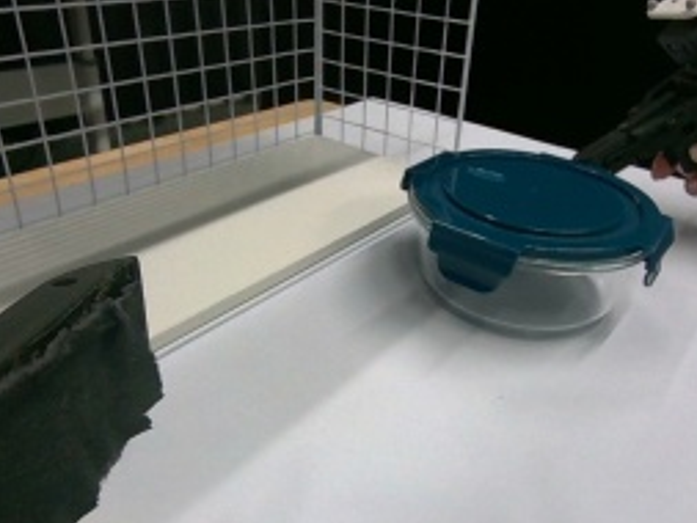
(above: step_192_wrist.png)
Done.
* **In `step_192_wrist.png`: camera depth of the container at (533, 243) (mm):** 312
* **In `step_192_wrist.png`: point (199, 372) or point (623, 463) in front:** point (623, 463)
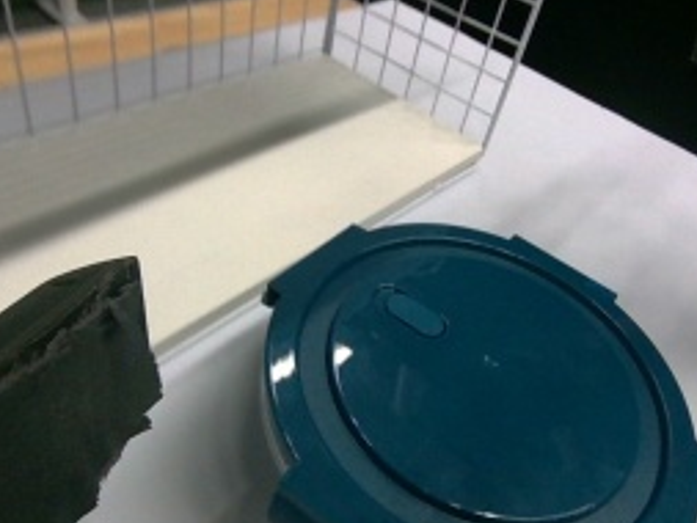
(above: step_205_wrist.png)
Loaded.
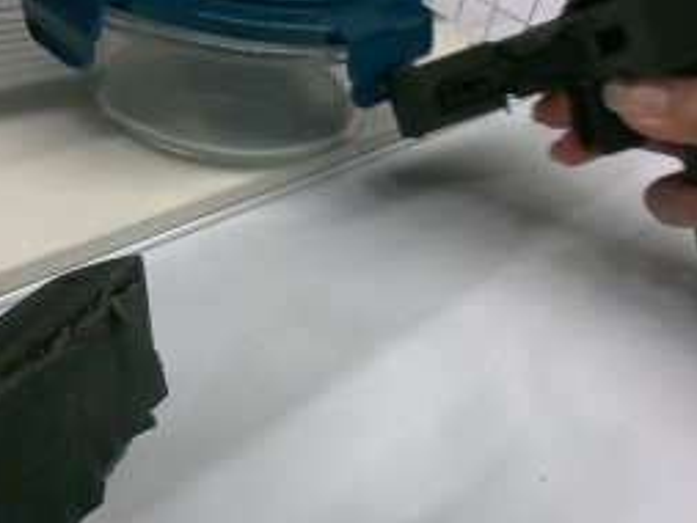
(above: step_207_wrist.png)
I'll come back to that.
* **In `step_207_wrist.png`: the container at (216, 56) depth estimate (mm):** 214
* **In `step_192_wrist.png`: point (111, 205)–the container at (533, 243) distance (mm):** 293
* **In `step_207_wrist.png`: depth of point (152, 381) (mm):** 81
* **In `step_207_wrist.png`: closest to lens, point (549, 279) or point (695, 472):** point (695, 472)
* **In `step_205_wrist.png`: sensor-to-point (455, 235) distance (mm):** 246
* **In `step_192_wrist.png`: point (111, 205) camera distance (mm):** 433
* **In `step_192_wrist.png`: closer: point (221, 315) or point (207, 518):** point (207, 518)
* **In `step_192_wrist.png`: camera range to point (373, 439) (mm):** 271
